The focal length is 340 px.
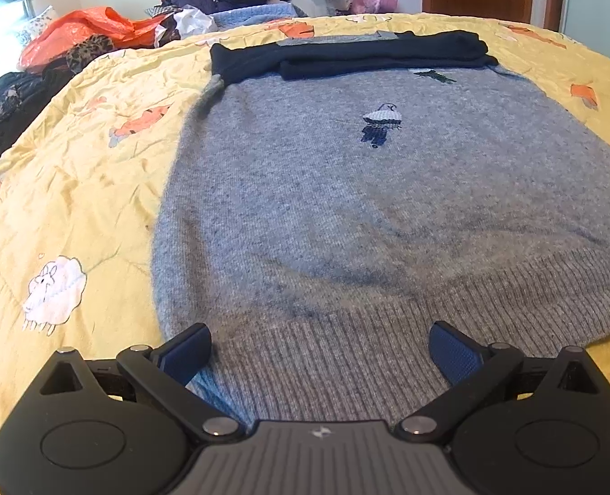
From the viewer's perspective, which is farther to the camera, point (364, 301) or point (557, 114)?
point (557, 114)

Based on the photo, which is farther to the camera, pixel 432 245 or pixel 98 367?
pixel 432 245

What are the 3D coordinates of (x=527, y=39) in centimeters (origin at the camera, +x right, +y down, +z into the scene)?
(48.0, -45.9, 51.6)

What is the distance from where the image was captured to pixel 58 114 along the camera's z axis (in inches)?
18.08

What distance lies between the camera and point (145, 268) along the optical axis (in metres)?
0.19

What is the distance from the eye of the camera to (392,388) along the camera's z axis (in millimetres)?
128

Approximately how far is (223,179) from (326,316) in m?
0.13

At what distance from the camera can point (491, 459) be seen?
0.04m

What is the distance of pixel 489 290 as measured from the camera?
150 millimetres

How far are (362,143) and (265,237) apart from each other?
11.4 cm

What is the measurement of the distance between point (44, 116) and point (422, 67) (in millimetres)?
627

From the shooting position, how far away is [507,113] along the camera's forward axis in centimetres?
27.2

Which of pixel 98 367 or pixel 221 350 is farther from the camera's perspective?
pixel 221 350

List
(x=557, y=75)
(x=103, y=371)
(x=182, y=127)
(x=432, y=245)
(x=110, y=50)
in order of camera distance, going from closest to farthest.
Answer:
1. (x=103, y=371)
2. (x=432, y=245)
3. (x=182, y=127)
4. (x=557, y=75)
5. (x=110, y=50)

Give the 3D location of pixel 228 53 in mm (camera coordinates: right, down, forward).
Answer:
(-113, -277, 420)

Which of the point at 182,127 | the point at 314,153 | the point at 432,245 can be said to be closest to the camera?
the point at 432,245

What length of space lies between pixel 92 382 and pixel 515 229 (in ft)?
0.70

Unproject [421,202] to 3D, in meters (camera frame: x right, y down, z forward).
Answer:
(0.071, -0.028, 0.198)

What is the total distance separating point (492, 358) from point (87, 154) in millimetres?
386

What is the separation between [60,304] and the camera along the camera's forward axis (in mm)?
175

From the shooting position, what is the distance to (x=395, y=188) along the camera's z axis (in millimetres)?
209

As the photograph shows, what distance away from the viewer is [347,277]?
16.7 cm

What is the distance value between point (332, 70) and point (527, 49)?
17.32 inches
